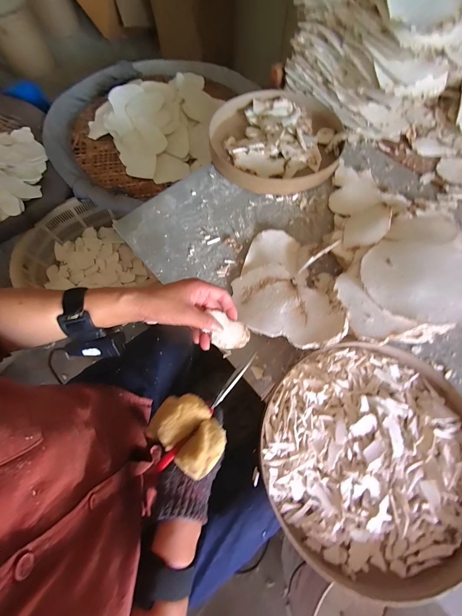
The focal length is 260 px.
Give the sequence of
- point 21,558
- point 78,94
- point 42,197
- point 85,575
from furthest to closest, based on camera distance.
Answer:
point 78,94 > point 42,197 > point 85,575 > point 21,558

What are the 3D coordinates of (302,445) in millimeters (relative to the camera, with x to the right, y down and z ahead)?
(101, 192, 361)

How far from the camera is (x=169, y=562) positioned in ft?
0.817

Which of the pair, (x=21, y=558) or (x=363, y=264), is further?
(x=363, y=264)

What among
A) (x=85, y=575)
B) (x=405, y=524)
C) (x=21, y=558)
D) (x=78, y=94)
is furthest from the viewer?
(x=78, y=94)

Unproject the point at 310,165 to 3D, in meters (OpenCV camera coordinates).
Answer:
(0.173, -0.309, 0.559)

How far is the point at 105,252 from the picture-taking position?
967mm

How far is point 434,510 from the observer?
33.3 cm

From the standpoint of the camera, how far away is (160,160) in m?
0.934

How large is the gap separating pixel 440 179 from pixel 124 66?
1377 millimetres

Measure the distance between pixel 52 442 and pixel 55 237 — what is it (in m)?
0.994

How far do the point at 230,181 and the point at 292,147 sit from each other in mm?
155

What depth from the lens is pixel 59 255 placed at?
968mm

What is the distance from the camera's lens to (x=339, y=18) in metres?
0.508

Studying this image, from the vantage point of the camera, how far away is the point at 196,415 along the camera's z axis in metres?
0.292

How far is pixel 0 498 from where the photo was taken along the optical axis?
0.565 feet

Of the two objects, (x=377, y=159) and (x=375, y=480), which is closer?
(x=375, y=480)

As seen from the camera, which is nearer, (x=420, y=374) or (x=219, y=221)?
(x=420, y=374)

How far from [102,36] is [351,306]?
2.763 metres

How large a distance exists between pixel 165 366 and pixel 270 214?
377mm

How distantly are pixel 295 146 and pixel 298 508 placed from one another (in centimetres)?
66.9

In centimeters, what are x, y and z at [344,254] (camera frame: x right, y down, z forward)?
(20.2, -9.6, 45.9)

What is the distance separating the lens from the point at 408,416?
377mm
